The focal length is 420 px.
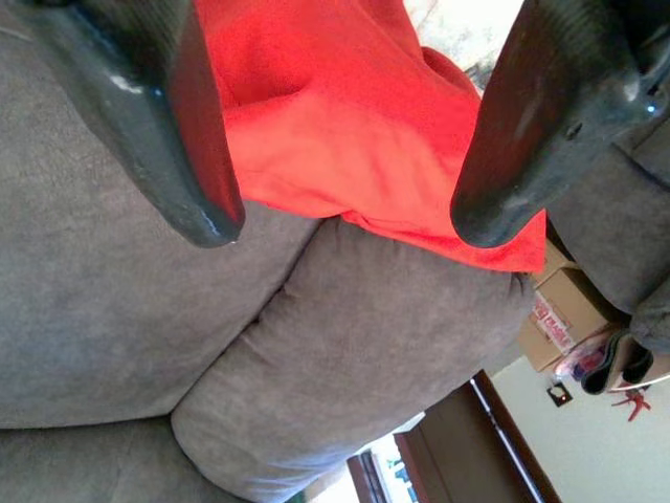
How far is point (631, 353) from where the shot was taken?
934 mm

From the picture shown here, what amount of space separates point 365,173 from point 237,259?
0.654ft

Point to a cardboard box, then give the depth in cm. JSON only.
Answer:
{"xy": [559, 313], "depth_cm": 108.1}

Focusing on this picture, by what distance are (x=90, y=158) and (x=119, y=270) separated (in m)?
0.109

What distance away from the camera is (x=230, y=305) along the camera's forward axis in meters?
0.472

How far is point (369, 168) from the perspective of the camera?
281 millimetres

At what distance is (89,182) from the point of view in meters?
0.321

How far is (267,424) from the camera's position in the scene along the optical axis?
21.26 inches

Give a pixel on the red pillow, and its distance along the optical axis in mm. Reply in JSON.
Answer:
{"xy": [344, 126], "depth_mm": 262}

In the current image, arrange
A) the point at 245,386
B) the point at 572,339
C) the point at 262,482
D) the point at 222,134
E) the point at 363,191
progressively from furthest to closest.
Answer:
the point at 572,339, the point at 262,482, the point at 245,386, the point at 363,191, the point at 222,134

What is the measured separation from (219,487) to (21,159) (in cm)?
57.9

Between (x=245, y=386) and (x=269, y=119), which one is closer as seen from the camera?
(x=269, y=119)

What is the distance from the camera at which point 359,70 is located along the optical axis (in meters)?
0.275

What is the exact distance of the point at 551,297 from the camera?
110.5cm

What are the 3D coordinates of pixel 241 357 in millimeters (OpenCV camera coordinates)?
(-122, 137, 517)

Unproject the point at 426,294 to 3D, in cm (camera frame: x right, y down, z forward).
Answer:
(8.5, 4.6, 40.5)

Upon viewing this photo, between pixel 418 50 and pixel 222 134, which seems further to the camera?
pixel 418 50

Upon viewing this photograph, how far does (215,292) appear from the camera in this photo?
0.446 meters

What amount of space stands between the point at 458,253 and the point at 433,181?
0.097 meters
